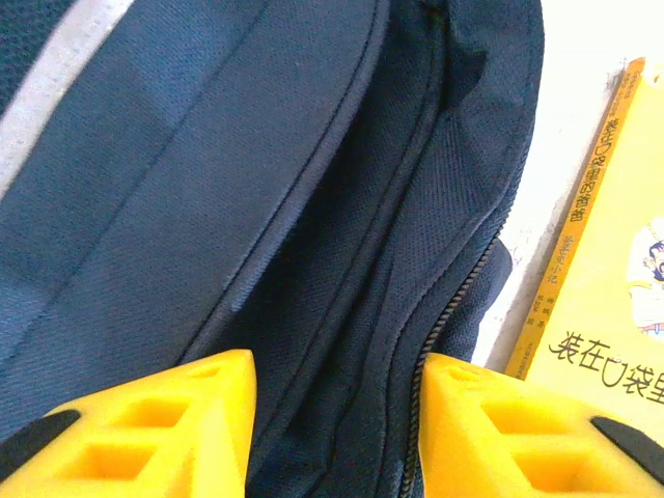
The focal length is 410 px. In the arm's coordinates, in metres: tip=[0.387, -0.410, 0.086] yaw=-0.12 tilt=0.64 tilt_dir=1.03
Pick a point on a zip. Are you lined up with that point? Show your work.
Zip: pixel (418, 362)
Going straight down, the gripper lands at: (320, 361)
Gap right in the picture ≈ 0.016 m
Gap up in the picture ≈ 0.005 m
Picture right, in the arm's axes = (cos(yaw), sin(yaw)) = (cos(-0.12), sin(-0.12)) = (0.993, -0.120)
Picture up, in the arm's axes = (-sin(yaw), cos(yaw)) = (0.120, 0.993)
Move = gap right × picture right + gap up × picture up = 0.016 × (0.993, -0.120) + 0.005 × (0.120, 0.993) = (0.016, 0.003) m
Goal = tip + move = (0.387, -0.410) + (0.016, 0.003) = (0.403, -0.407) m
Length of the move = √(0.016² + 0.003²) = 0.016 m
Lined up (within 0.02 m)? 0.016 < 0.02, so yes
